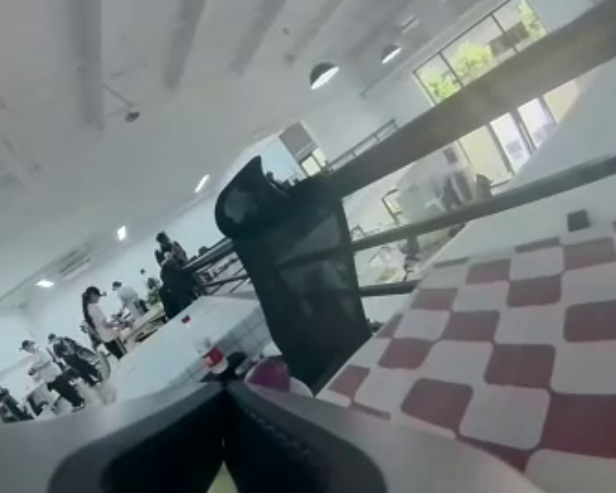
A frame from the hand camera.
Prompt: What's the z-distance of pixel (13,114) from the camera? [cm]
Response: Roughly 187.4 cm from the viewpoint.

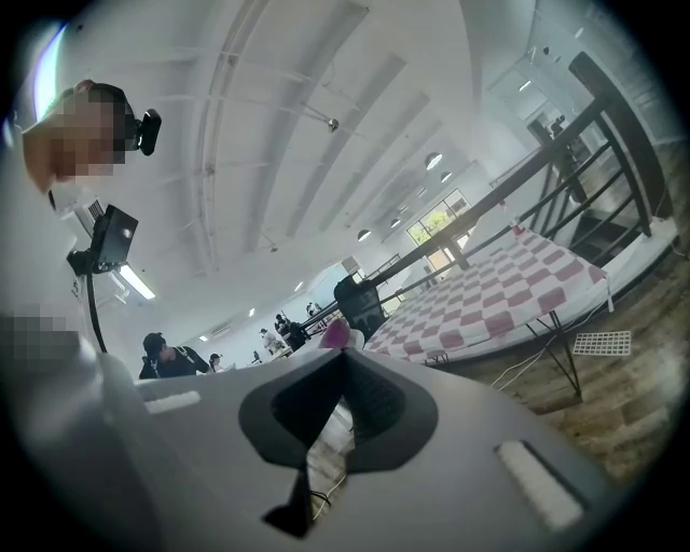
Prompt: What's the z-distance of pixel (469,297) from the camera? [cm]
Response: Roughly 65.0 cm from the viewpoint.

